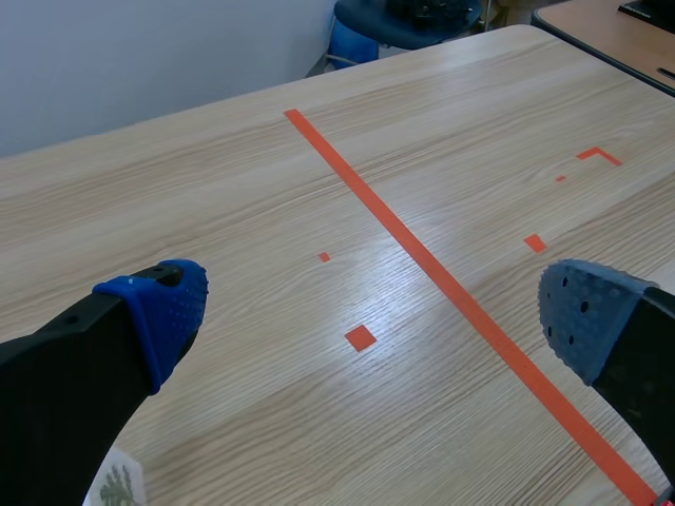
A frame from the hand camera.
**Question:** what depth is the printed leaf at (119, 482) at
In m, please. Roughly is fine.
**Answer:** 0.25

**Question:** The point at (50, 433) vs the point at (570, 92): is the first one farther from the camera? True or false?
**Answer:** false

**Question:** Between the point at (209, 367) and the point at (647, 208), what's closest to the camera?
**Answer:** point at (209, 367)

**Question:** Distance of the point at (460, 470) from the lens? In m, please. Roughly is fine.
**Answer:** 0.29

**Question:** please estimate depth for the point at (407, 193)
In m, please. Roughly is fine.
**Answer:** 0.46

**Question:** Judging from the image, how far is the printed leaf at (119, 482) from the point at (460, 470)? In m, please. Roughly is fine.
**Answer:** 0.22

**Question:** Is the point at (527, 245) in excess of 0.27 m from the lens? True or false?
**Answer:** true

